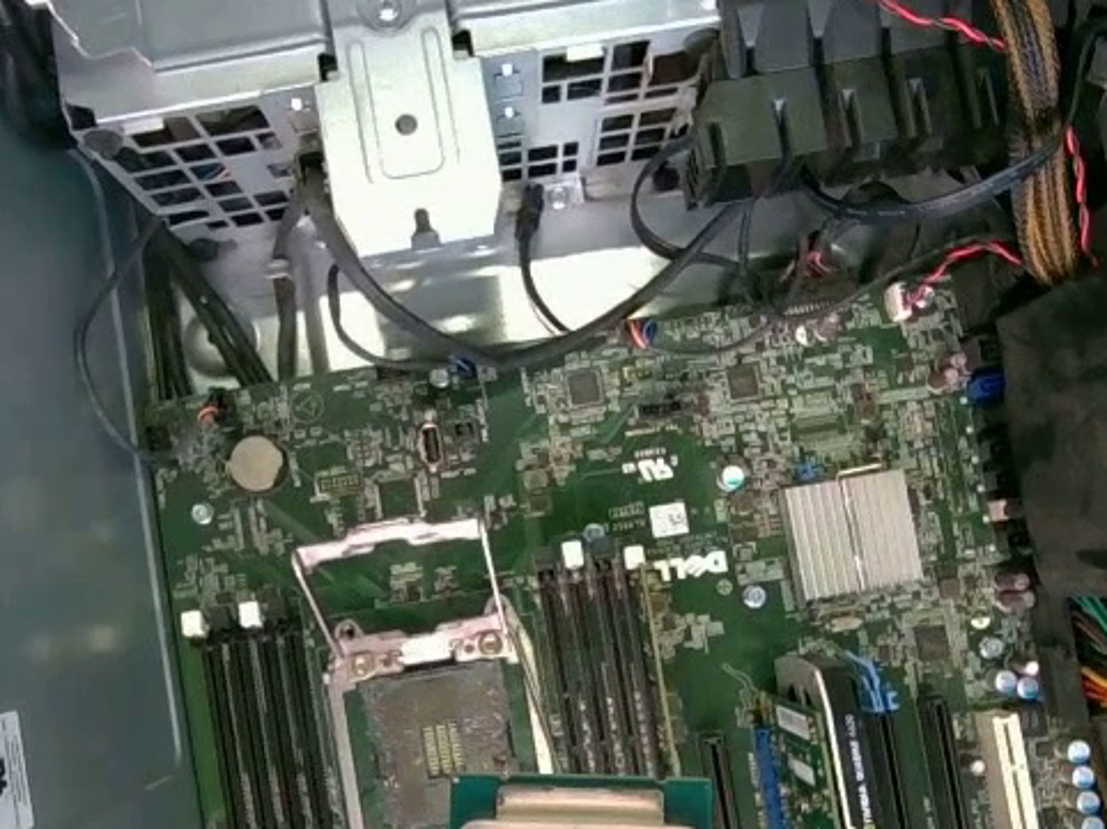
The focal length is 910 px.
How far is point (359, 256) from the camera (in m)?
0.262
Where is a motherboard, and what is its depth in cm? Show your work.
Pixel: (731, 568)
Opposite edges: (199, 769), (1030, 648)
Span in the image = sqrt((1030 - 199)**2 + (769 - 648)**2) = 840 px
Actual span ~ 30.7 cm
Distance from the camera = focal length * actual span / span in the image = 910 * 30.7 / 840 = 33.3 cm
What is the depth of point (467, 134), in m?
0.258
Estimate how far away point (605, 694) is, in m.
0.329
